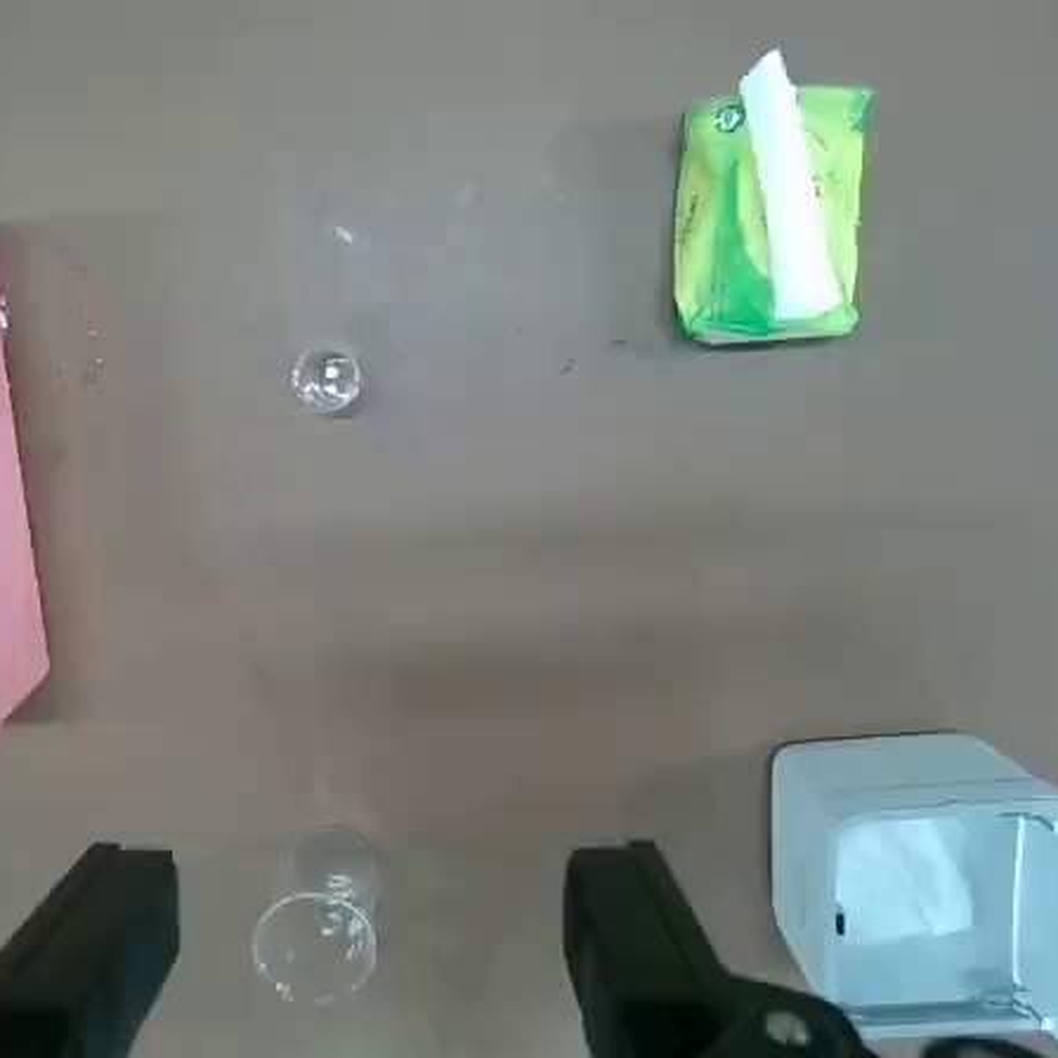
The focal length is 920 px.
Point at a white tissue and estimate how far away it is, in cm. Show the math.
Position in the image: (808, 289)
Edge pixels: (769, 53), (810, 317)
Apparent size = √((810 − 769)² + (317 − 53)²) = 267 px
Physical size ≈ 13.7 cm
Depth = focal length × physical size ÷ apparent size = 920 × 13.7 ÷ 267 = 47.2 cm
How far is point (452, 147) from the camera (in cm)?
55.5
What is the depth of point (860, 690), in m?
0.617
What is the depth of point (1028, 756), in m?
0.622
